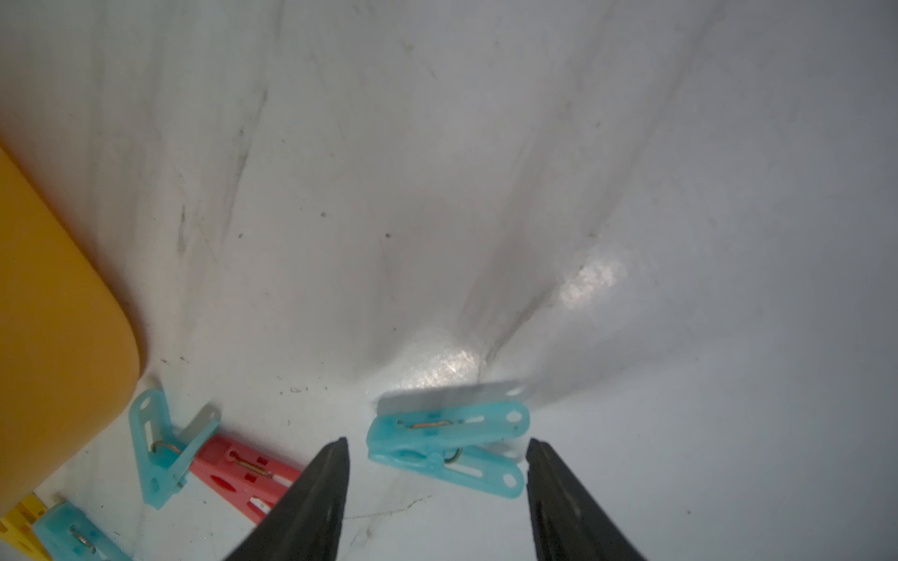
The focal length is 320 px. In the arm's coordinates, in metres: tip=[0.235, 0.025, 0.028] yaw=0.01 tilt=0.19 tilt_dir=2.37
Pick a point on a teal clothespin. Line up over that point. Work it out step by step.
Teal clothespin: pixel (163, 456)
Going straight down, the gripper lands at: (444, 442)
Offset right in the picture ≈ -0.118 m
Offset up in the picture ≈ -0.029 m
Picture right, in the arm's axes = (cos(yaw), sin(yaw)) = (cos(0.01), sin(0.01)) = (1.000, 0.010)
Picture up, in the arm's axes = (-sin(yaw), cos(yaw)) = (-0.010, 1.000)
Move = offset right * picture right + offset up * picture up = -0.118 * (1.000, 0.010) + (-0.029) * (-0.010, 1.000) = (-0.118, -0.030) m
Target = tip + move = (0.235, 0.025) + (-0.118, -0.030) = (0.117, -0.005) m
Distance to move = sqrt((-0.118)^2 + (-0.030)^2) = 0.122 m
Lined up before moving (within 0.02 m)? 0.122 >= 0.02, so no
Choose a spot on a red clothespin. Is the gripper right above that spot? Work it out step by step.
Red clothespin: pixel (244, 476)
Going straight down, the gripper lands at: (444, 442)
Offset right in the picture ≈ -0.080 m
Offset up in the picture ≈ -0.031 m
Picture right, in the arm's axes = (cos(yaw), sin(yaw)) = (cos(0.01), sin(0.01)) = (1.000, 0.010)
Picture up, in the arm's axes = (-sin(yaw), cos(yaw)) = (-0.010, 1.000)
Move = offset right * picture right + offset up * picture up = -0.080 * (1.000, 0.010) + (-0.031) * (-0.010, 1.000) = (-0.080, -0.032) m
Target = tip + move = (0.235, 0.025) + (-0.080, -0.032) = (0.155, -0.007) m
Distance to move = sqrt((-0.080)^2 + (-0.032)^2) = 0.086 m
Lined up (within 0.02 m)? 0.086 >= 0.02, so no
